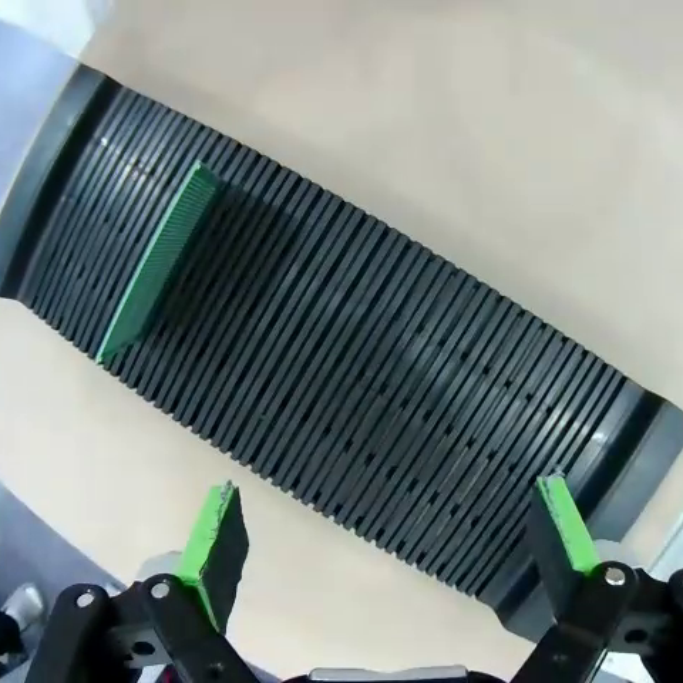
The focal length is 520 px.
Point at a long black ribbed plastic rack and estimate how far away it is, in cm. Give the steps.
Location: (373, 380)
Edges: (252, 467), (396, 230)
Span in the image = sqrt((396 - 252)^2 + (467 - 230)^2) = 277 px
Real span ≈ 17.6 cm
Depth = focal length * real span / span in the image = 520 * 17.6 / 277 = 33.0 cm
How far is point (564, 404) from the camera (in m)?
0.305
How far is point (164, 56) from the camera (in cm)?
32.2
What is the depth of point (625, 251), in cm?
32.0
